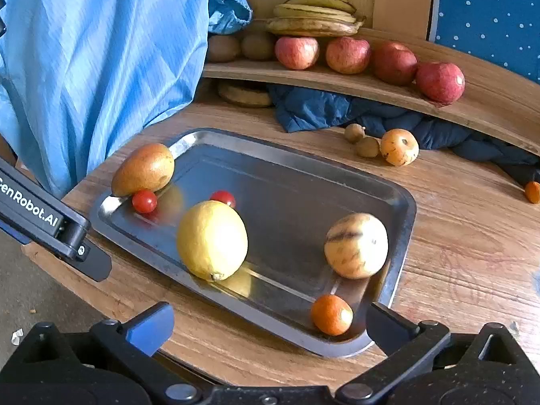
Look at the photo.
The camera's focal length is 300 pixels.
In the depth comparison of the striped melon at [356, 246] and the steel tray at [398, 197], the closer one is the striped melon.
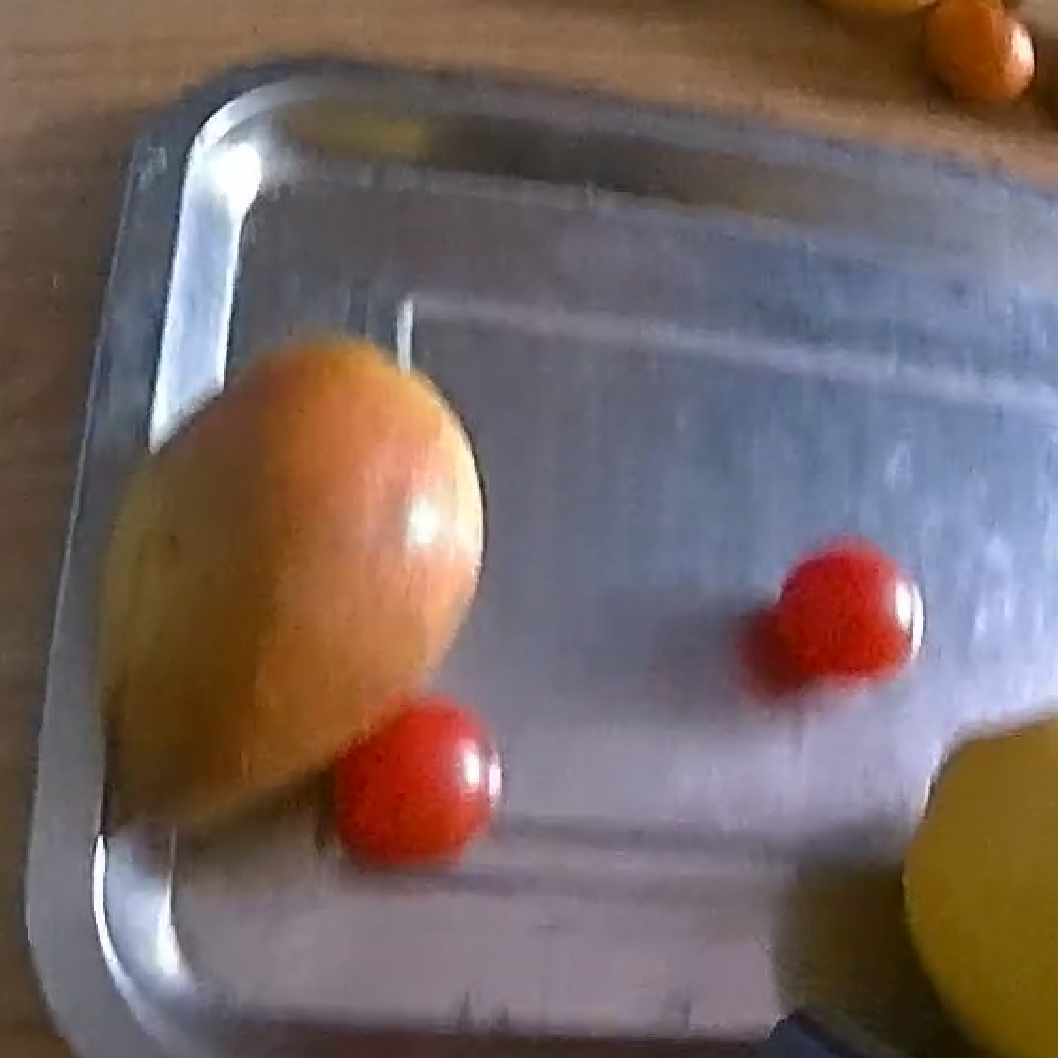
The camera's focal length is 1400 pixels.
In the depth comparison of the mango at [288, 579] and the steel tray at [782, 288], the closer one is the mango.
